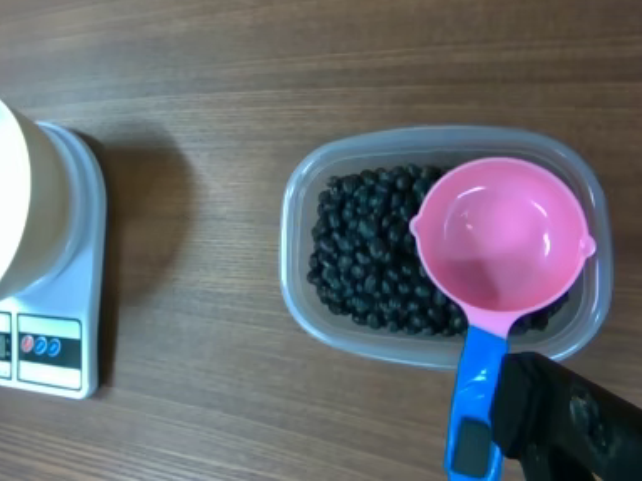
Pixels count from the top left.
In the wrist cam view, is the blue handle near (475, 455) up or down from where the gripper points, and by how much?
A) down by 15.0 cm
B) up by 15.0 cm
A) down by 15.0 cm
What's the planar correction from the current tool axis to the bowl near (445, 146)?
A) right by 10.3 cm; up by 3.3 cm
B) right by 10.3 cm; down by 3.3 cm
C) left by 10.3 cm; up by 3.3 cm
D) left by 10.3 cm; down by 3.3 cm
B) right by 10.3 cm; down by 3.3 cm
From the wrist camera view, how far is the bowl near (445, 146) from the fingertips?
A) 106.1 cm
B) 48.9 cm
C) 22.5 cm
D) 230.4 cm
C) 22.5 cm
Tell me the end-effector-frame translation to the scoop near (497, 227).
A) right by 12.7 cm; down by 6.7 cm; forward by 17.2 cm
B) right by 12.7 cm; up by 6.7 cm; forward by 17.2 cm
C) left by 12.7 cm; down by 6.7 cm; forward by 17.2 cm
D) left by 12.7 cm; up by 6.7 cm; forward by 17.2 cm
A) right by 12.7 cm; down by 6.7 cm; forward by 17.2 cm
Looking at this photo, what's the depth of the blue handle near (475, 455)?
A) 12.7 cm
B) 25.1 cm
B) 25.1 cm
